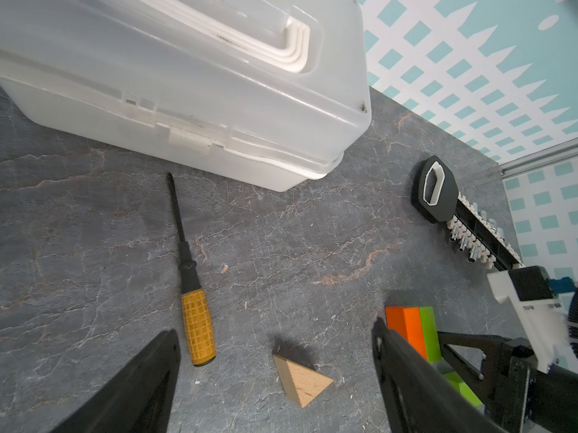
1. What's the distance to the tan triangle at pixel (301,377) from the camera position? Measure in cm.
22.3 cm.
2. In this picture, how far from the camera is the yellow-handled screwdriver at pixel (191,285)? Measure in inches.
8.1 in.
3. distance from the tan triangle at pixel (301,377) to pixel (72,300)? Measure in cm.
19.6 cm.
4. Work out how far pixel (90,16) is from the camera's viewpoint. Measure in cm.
10.9 cm.
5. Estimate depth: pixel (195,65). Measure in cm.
13.4 cm.
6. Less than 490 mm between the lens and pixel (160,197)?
Yes.
